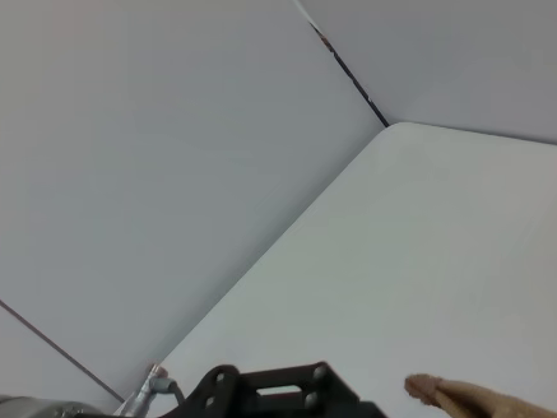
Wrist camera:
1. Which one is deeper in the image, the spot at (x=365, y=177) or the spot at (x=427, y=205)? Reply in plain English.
Comparing the spot at (x=427, y=205) with the spot at (x=365, y=177), the object at greater depth is the spot at (x=365, y=177).
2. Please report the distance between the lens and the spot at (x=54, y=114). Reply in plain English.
The z-distance from the camera to the spot at (x=54, y=114) is 680 mm.
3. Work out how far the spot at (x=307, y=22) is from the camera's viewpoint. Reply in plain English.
From the look of it, the spot at (x=307, y=22) is 766 mm from the camera.
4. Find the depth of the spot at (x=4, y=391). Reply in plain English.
In camera coordinates, the spot at (x=4, y=391) has a depth of 712 mm.
